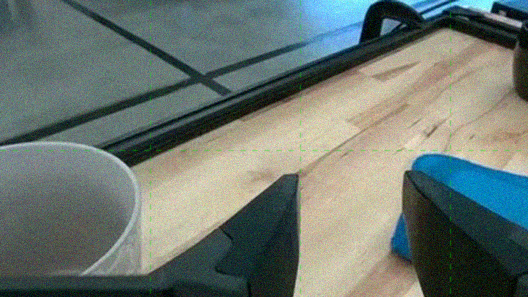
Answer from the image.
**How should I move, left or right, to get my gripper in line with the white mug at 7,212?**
left

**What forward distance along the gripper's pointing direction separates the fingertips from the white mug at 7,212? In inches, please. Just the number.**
3.6

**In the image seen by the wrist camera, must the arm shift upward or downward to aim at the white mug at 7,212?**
down

